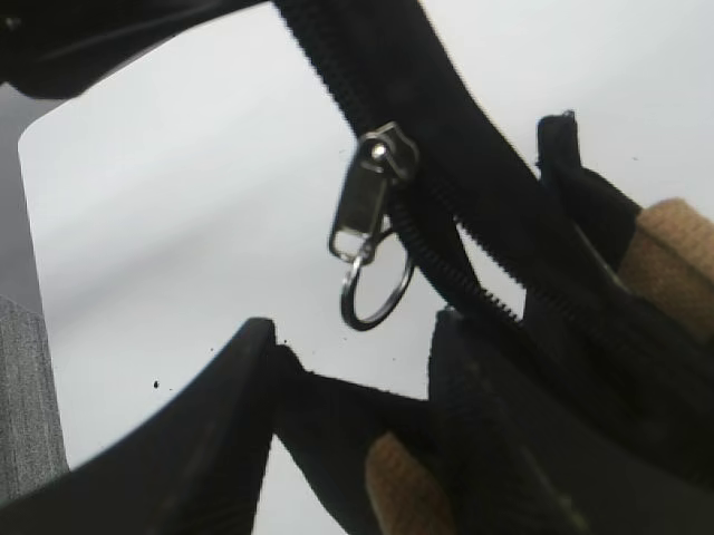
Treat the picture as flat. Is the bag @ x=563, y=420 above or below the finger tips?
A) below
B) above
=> A
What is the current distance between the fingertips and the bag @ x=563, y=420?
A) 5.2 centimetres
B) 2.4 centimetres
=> A
